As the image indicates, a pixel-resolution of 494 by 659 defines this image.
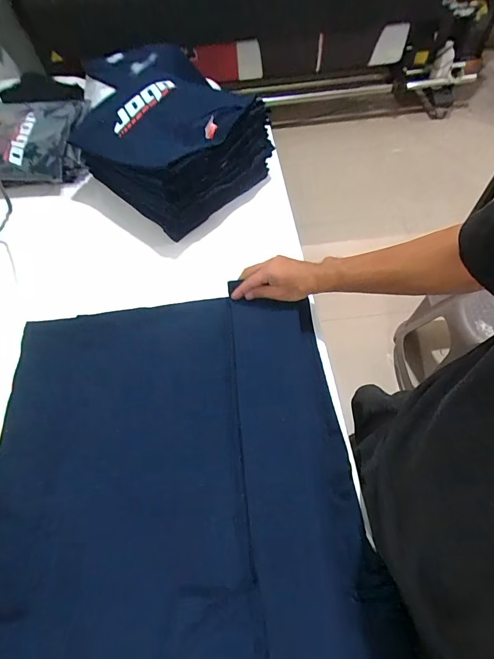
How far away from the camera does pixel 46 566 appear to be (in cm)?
47.2

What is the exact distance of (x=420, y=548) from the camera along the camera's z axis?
31.6 centimetres

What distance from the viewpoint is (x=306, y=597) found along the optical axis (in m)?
0.446

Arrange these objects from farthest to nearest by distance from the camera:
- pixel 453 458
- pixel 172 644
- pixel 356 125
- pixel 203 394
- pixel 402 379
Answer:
pixel 356 125 > pixel 402 379 > pixel 203 394 > pixel 172 644 > pixel 453 458

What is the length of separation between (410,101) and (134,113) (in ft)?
7.523

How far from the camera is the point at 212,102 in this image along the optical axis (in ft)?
2.319

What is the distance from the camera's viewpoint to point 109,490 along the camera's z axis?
1.732 feet

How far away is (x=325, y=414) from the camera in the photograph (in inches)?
22.31

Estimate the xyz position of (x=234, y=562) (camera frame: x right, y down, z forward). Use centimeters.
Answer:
(-1.6, 30.1, 46.7)

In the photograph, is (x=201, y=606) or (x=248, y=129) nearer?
(x=201, y=606)

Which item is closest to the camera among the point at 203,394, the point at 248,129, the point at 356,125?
the point at 203,394

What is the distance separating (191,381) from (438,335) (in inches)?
47.30

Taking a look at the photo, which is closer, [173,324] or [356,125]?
[173,324]

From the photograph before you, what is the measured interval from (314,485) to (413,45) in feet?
8.523

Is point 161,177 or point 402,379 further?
point 402,379

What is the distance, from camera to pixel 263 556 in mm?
470

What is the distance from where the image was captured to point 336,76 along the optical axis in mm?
2201

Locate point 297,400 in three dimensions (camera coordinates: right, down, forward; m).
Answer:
(0.081, 0.115, 0.586)

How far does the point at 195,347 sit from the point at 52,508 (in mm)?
313

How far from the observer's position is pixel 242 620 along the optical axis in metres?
0.434

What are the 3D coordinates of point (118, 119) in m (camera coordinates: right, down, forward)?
(-0.263, -0.430, 0.737)

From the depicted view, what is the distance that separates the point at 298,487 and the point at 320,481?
0.107 ft

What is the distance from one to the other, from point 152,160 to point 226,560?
0.741 metres
